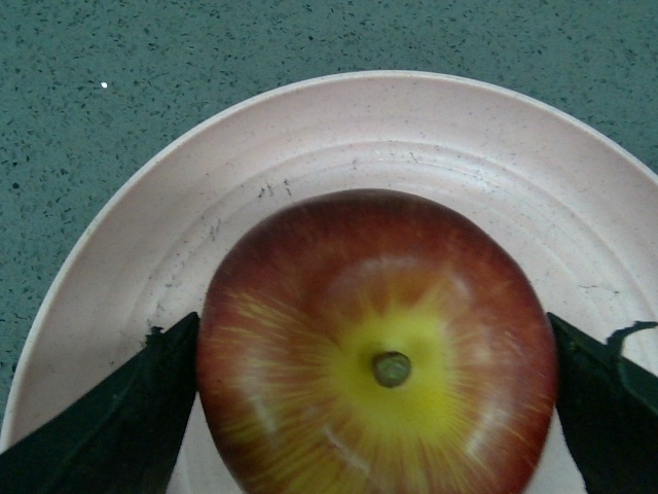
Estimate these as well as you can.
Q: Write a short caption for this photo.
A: Gripper around an apple on a plate
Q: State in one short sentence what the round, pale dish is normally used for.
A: It is normally used for holding or serving food.
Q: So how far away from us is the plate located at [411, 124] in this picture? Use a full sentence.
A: The plate located at [411, 124] has a depth from the camera of 15.1 cm.
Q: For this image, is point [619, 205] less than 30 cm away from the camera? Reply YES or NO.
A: YES.
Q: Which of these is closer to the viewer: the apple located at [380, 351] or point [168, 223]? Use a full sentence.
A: The nearer to the camera, of the apple located at [380, 351] and point [168, 223], is the apple located at [380, 351].
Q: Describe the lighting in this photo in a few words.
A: Dim, with soft highlights
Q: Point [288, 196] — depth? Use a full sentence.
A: Looking through the camera, point [288, 196] is about 15.0 cm away.
